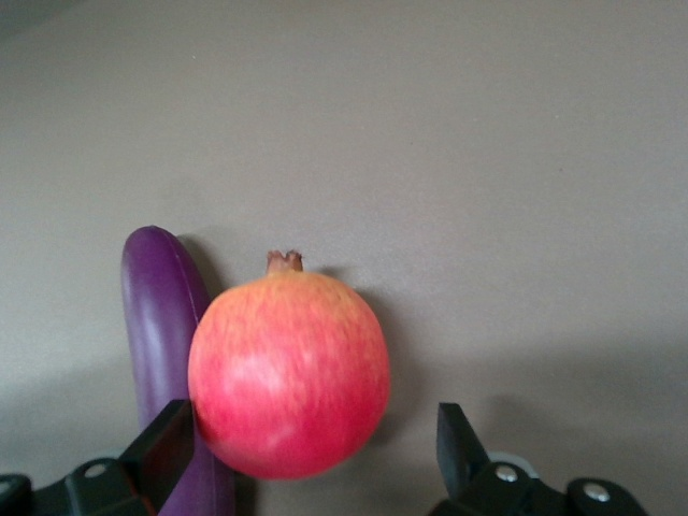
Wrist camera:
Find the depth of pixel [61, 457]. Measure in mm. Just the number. 235
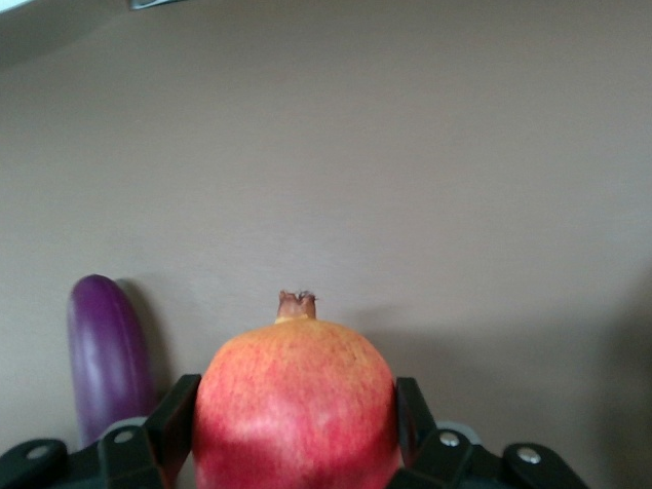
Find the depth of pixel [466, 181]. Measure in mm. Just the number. 231
